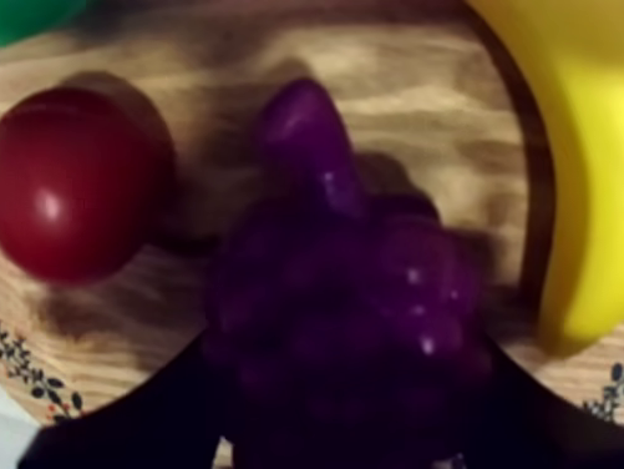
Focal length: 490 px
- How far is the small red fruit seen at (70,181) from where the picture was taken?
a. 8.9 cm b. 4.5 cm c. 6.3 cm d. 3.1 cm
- a. 8.9 cm
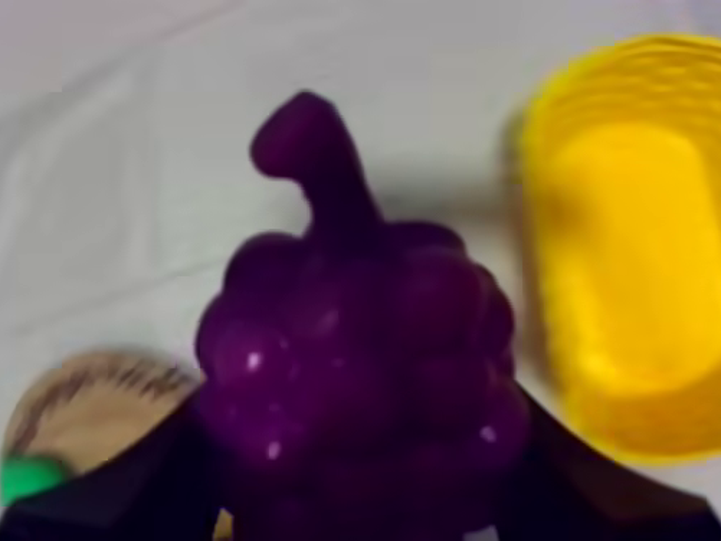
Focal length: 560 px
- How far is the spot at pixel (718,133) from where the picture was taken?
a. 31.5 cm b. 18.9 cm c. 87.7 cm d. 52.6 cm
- a. 31.5 cm
